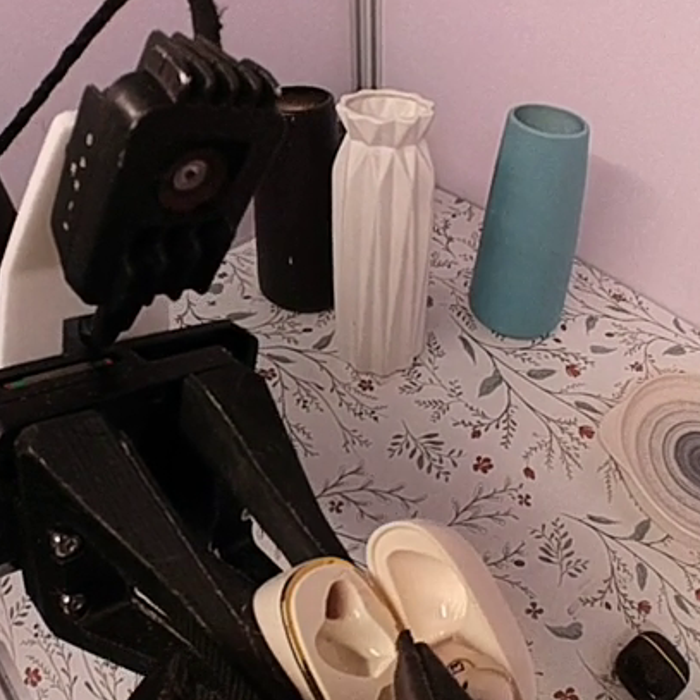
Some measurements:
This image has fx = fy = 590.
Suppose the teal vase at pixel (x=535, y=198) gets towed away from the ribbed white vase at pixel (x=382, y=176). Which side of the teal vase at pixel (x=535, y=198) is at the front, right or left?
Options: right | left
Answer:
right
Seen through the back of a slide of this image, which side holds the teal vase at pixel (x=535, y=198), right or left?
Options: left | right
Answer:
left
